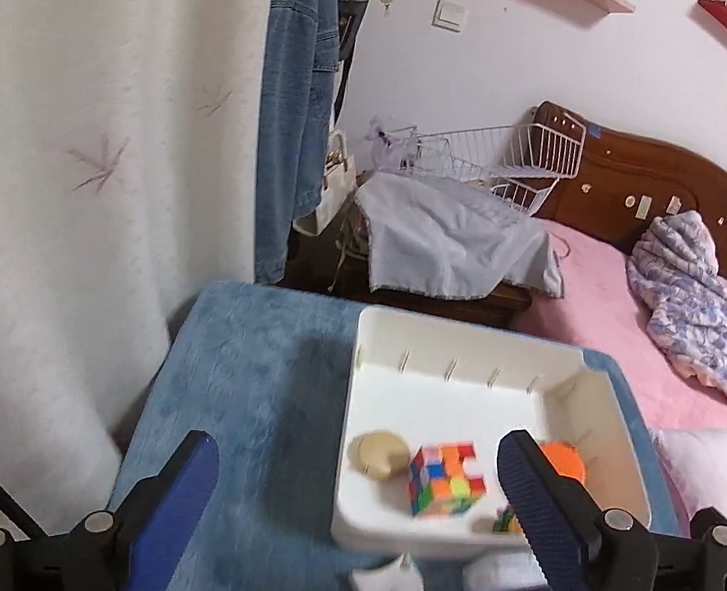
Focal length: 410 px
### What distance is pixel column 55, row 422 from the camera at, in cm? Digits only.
22.7

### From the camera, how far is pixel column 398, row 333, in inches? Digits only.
17.8

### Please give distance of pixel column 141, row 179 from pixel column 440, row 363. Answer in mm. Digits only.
376

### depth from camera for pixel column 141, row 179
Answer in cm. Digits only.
30.9

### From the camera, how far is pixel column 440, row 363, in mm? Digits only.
476

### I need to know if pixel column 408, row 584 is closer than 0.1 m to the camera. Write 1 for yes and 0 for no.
0

